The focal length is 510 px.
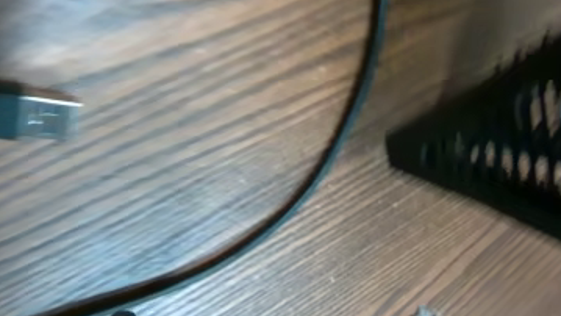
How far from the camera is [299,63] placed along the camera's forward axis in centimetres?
17.7

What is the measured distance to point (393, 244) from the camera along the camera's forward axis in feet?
0.76

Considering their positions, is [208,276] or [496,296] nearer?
[208,276]

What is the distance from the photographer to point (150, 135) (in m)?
0.16

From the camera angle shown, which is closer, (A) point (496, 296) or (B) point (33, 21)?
(B) point (33, 21)

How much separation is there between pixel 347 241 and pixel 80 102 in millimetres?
123

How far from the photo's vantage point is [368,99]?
0.20 meters

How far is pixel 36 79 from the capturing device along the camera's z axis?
13.7 centimetres

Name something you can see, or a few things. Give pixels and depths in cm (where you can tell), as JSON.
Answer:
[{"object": "plug", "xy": [14, 113], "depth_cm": 13.2}, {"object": "thin black cable", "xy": [352, 111]}]

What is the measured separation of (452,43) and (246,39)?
95mm

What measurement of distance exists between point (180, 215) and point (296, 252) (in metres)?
0.05

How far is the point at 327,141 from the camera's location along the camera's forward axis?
19.3 centimetres

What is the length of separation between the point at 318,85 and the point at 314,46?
14mm

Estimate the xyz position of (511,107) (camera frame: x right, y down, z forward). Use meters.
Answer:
(0.066, -0.014, 0.144)

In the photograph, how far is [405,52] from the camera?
20.0cm

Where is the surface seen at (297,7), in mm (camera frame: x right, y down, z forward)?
(6, -50, 170)

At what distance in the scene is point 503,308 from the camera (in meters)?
0.30

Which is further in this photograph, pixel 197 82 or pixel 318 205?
pixel 318 205
